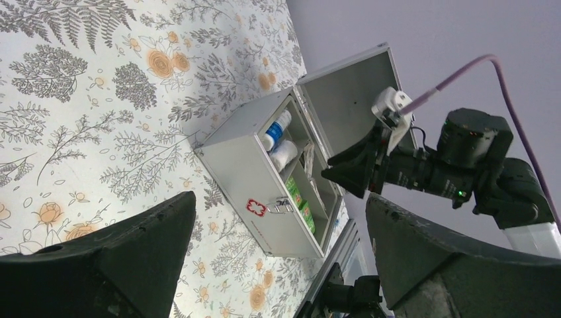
Q: Is point <14, 78> more remote from the camera than point <161, 89>? (yes/no)
A: No.
Q: How far into the scene is point <128, 107>, counting from the camera?
A: About 36 cm.
Q: Which is nearer to the camera, would you say: point <152, 230> or point <23, 39>?
A: Point <152, 230>.
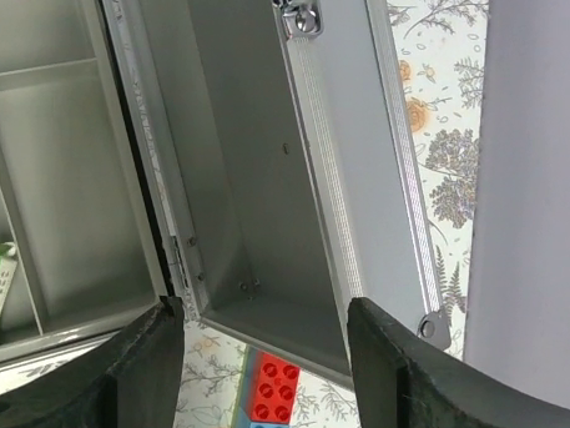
Q: Is point <260, 407> more remote from the camera than point <30, 421>? (yes/no)
A: Yes.
Q: How far into the scene is point <331, 221>, counting from the camera?
A: About 17 cm.
Q: Which is nearer to the camera, would you say: point <500, 65> or point <90, 417>?
A: Point <90, 417>.
